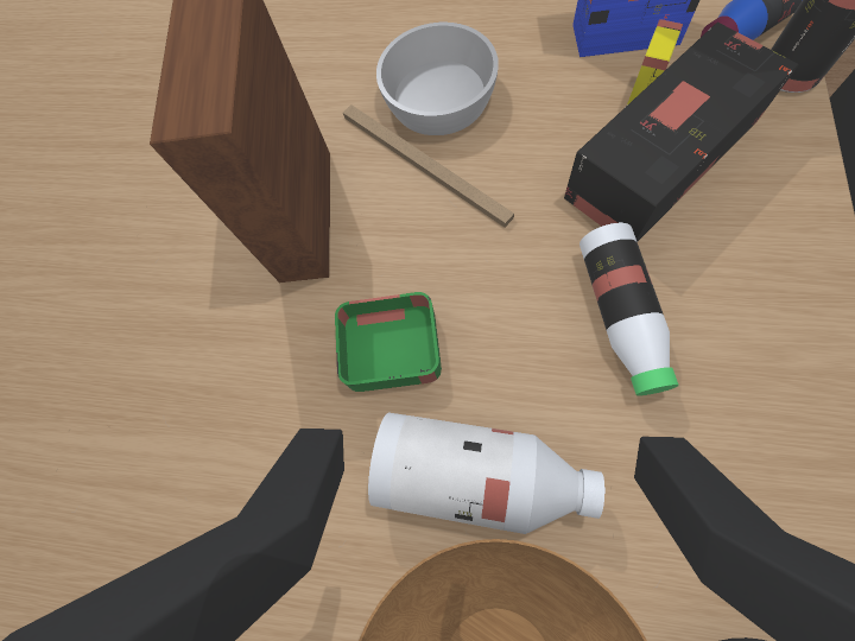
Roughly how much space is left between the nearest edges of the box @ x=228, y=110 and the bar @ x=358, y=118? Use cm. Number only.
4.1
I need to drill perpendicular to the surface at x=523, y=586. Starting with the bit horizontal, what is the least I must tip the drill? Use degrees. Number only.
37
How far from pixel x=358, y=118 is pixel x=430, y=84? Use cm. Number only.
8.5
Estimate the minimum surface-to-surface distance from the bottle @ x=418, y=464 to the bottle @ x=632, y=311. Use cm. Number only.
6.6
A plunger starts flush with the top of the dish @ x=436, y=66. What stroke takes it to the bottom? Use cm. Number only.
3.4
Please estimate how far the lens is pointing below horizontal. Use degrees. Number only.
69
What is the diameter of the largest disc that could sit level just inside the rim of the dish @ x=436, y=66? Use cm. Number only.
10.9
